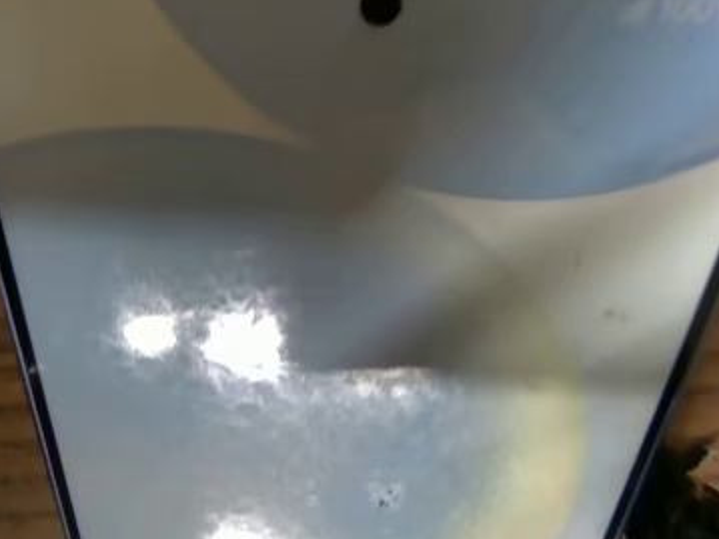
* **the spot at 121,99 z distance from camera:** 6.2 cm.
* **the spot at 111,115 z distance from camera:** 6.3 cm.
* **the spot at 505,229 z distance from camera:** 7.4 cm.
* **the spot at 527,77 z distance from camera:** 6.6 cm.
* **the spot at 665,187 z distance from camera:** 7.4 cm.
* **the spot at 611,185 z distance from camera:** 7.3 cm.
